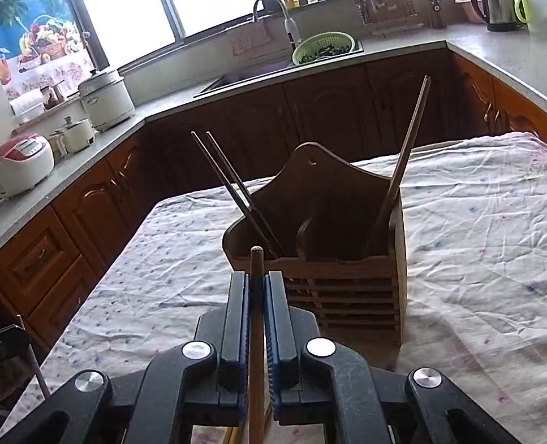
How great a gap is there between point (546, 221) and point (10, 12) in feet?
8.149

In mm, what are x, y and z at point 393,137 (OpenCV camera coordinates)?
(510, -347, 1381)

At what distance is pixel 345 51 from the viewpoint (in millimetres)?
1405

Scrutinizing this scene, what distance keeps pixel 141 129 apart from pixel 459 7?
1.712 m

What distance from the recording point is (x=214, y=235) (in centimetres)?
56.9

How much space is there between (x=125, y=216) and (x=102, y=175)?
0.212 metres

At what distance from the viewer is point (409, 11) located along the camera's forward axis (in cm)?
135.1

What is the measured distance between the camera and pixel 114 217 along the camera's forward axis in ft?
4.397

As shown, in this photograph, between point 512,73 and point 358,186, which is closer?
point 358,186

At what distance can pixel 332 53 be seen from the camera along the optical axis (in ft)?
4.608

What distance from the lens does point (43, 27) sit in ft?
5.327

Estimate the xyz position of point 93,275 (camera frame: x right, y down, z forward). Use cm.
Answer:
(-68.3, 21.8, 120.2)

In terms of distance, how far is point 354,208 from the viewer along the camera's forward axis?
0.975ft

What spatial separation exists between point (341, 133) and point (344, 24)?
26.55 inches

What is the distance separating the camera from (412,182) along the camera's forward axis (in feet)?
1.670

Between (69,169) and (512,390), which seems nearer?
(512,390)

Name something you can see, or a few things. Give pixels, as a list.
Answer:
- wooden chopstick (255,396)
- slatted wooden utensil holder (335,256)

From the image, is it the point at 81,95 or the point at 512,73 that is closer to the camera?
the point at 512,73
